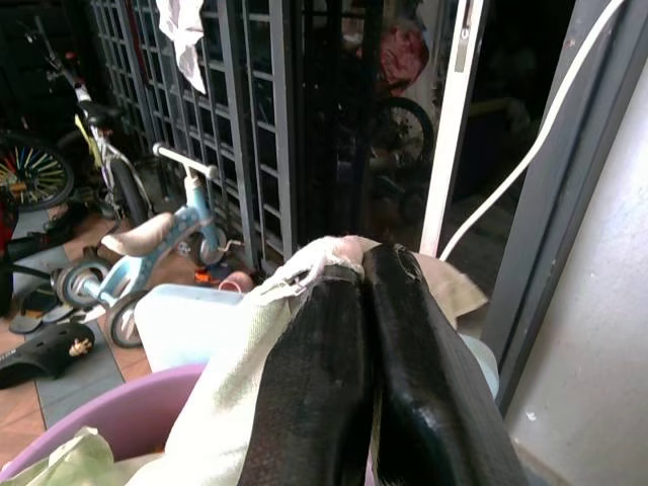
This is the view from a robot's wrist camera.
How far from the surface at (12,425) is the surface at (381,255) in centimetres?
Measured point to point, the surface at (381,255) and the surface at (12,425) are 126.0 centimeters apart.
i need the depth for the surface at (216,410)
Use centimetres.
From the viewpoint of this photo, the surface at (216,410) is 9.9 centimeters away.
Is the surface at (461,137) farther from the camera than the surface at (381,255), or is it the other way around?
Between the surface at (381,255) and the surface at (461,137), the one that lies farther from the camera is the surface at (461,137).
